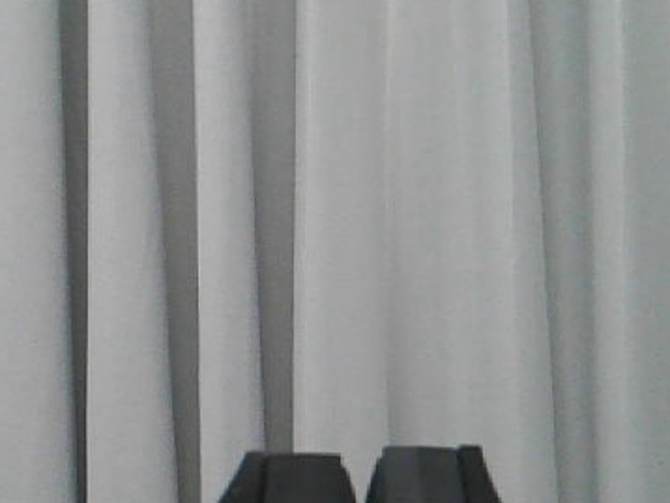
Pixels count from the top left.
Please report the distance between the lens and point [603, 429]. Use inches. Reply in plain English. Somewhere near 29.2 in.
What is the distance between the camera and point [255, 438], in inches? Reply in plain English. It's roughly 28.4 in from the lens.
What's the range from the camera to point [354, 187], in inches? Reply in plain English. Maybe 29.7 in.
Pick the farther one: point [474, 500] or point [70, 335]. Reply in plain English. It would be point [70, 335].
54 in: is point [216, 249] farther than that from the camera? Nope.
